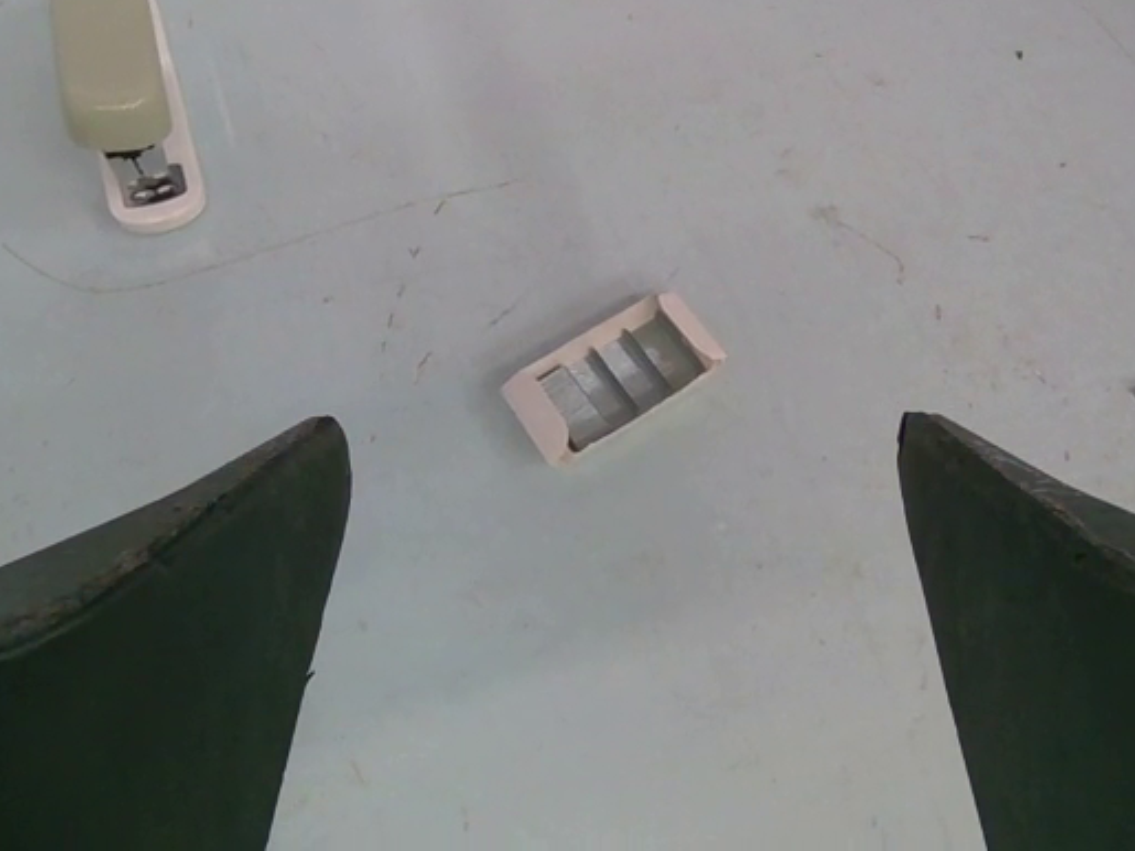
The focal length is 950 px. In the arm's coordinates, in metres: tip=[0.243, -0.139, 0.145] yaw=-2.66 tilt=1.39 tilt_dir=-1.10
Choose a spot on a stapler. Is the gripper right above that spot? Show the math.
Stapler: at (117, 84)
Spot straight below the gripper: (580, 620)
Offset right in the image ≈ -0.139 m
Offset up in the image ≈ 0.135 m
Image right, in the arm's axes = (cos(yaw), sin(yaw)) = (cos(-2.66), sin(-2.66)) = (-0.886, -0.463)
Image up, in the arm's axes = (-sin(yaw), cos(yaw)) = (0.463, -0.886)
Move = offset right · image right + offset up · image up = -0.139 · (-0.886, -0.463) + 0.135 · (0.463, -0.886) = (0.186, -0.055) m
Target = tip + move = (0.243, -0.139) + (0.186, -0.055) = (0.429, -0.194) m
Distance to move = √(0.186² + (-0.055)²) = 0.194 m
Lined up (within 0.02 m)? 0.194 ≥ 0.02, so no
